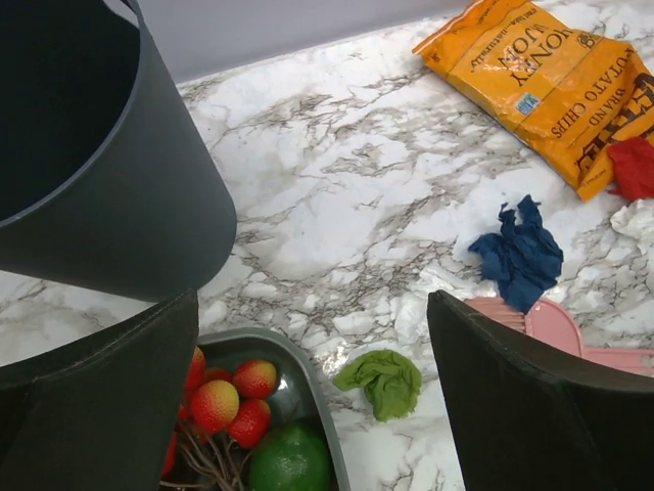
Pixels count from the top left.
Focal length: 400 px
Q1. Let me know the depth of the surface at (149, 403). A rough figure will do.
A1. Its depth is about 11 cm.

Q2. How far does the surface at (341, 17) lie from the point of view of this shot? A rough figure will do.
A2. Depth: 47 cm.

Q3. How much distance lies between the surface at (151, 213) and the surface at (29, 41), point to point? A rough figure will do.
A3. roughly 16 cm

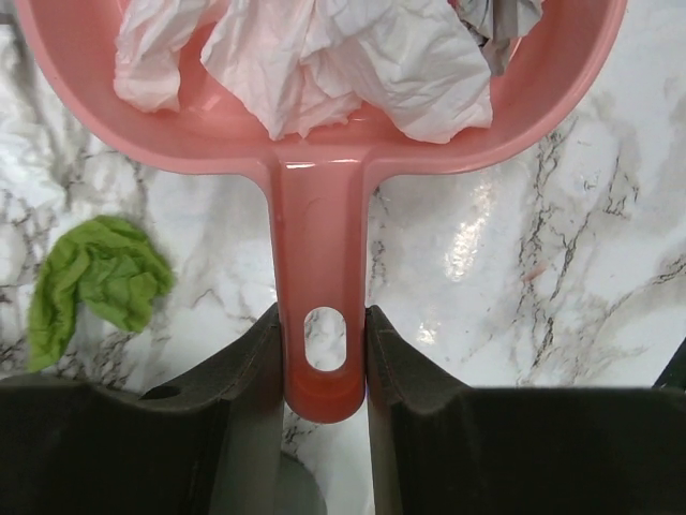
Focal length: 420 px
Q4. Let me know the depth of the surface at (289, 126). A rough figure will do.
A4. Its depth is about 12 cm.

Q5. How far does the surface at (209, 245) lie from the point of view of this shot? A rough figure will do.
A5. Depth: 22 cm.

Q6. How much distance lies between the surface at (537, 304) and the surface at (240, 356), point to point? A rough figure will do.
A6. roughly 18 cm

